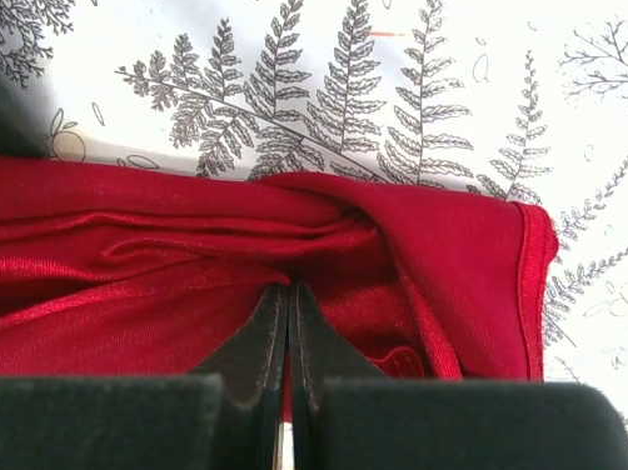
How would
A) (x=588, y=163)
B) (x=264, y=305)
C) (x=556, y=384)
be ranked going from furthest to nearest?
(x=588, y=163)
(x=264, y=305)
(x=556, y=384)

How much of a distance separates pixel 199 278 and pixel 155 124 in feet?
0.150

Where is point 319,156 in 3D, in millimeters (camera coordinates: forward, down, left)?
(142, -22, -2)

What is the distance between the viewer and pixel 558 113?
0.138 m

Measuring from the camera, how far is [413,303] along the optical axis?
129 mm

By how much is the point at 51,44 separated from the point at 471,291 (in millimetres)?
130

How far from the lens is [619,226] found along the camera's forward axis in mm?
149

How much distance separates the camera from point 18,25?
0.128 metres

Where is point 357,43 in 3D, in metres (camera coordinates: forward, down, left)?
(0.131, -0.051, -0.011)

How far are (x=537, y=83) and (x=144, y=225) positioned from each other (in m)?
0.114

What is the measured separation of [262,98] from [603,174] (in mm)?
100

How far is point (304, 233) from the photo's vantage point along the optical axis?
0.448ft

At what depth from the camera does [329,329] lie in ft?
0.344

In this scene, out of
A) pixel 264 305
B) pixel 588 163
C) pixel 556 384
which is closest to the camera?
pixel 556 384

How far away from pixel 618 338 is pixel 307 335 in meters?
0.119

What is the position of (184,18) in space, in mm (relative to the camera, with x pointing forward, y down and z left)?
(128, -58, 34)

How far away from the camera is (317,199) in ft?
0.450

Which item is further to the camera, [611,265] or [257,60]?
[611,265]

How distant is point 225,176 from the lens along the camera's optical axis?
14.4 cm

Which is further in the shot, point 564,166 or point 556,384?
point 564,166

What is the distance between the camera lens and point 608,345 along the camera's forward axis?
0.538ft
